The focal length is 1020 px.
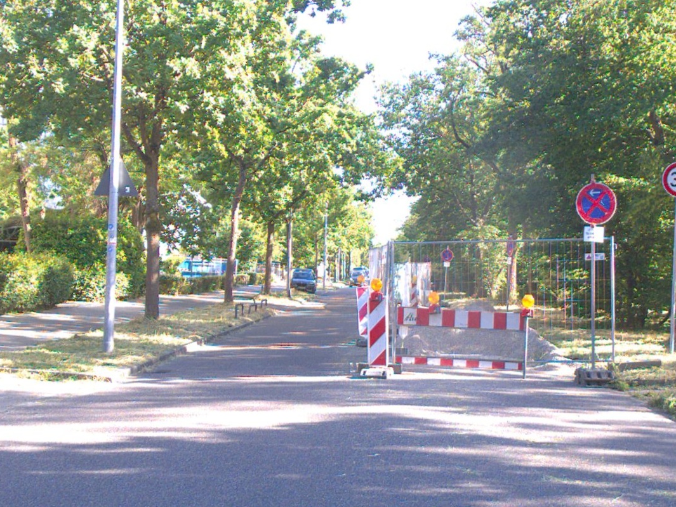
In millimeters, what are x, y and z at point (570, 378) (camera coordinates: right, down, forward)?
(3612, 1853, 15881)

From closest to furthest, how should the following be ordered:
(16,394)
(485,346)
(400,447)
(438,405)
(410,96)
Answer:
(400,447) < (438,405) < (16,394) < (485,346) < (410,96)

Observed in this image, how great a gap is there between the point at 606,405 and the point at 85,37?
524 inches

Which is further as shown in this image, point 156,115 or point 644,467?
point 156,115

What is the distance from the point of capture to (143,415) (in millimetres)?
11301

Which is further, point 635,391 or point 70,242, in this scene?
point 70,242

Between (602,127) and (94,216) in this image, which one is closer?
(602,127)

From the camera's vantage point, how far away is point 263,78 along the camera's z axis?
2546 cm

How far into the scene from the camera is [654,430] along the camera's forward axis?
10.5 m

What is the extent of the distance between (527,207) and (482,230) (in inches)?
934

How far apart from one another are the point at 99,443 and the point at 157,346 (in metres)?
10.3

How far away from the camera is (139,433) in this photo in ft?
32.8

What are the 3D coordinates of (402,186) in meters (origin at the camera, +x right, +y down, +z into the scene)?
(3.57, -3.58, 57.37)

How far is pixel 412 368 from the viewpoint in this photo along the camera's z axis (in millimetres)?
16713

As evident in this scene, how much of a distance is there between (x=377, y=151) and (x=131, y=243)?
13.3m

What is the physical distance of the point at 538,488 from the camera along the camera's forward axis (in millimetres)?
7418

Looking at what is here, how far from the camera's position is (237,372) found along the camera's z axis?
1643 centimetres

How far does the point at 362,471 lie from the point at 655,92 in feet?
53.4

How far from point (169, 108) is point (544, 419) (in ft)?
50.9

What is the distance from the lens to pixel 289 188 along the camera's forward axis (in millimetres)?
48662

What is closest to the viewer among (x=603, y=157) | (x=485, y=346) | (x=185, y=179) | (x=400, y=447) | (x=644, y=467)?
(x=644, y=467)

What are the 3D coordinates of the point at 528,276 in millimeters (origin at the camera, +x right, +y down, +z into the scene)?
(9127, 1072, 49050)

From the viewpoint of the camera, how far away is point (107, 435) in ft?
32.7
